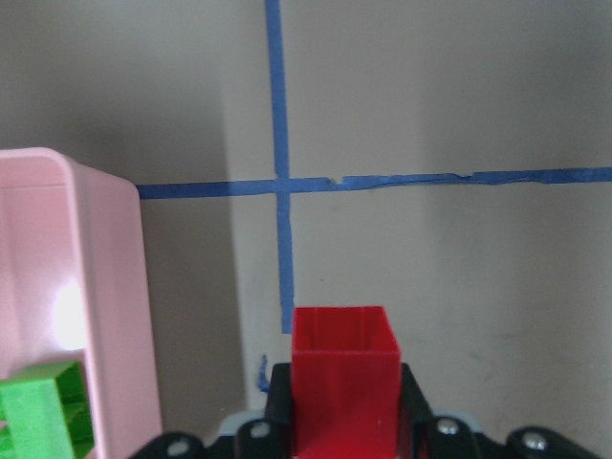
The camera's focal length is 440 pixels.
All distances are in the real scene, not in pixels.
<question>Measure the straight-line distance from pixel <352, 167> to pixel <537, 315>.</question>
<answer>16.5 cm</answer>
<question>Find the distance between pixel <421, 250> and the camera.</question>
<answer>30.6 cm</answer>
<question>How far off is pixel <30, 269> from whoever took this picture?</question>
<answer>30.6 cm</answer>
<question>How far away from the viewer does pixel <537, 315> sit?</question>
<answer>31.0 cm</answer>
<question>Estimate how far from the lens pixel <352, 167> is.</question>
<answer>30.2 cm</answer>
